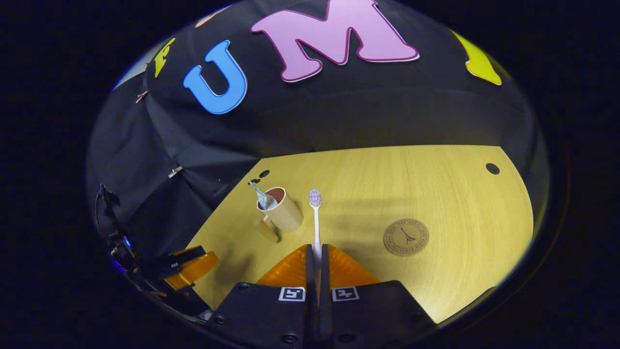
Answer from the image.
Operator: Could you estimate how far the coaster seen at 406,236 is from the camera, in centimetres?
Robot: Close to 23.5 cm.
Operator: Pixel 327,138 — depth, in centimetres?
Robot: 53.4 cm from the camera.
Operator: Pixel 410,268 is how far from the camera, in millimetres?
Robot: Somewhere near 181 mm.
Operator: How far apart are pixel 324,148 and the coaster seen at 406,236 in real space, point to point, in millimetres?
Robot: That's roughly 445 mm.
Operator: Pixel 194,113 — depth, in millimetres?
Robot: Its depth is about 531 mm.
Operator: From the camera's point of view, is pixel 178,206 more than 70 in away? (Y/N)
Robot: N
